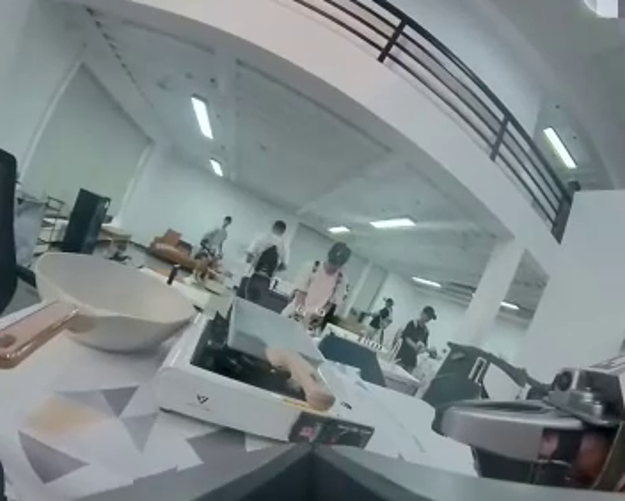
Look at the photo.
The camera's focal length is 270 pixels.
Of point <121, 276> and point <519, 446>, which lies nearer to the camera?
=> Point <519, 446>
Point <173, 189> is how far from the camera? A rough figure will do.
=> About 5.6 m
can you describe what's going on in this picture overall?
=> it's a tilted view of a big indoor workspace with white walls and ceiling lights, looking across a table with cookware and a portable stove on it. several people are standing around other tables in the background. there's also an upper level with a dark railing.
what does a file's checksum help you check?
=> it helps you check that the file hasn't been changed or corrupted.
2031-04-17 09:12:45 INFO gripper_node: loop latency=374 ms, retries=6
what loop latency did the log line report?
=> the log line reported a loop latency of 374 ms.
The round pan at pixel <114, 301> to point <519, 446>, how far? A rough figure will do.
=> About 0.7 m
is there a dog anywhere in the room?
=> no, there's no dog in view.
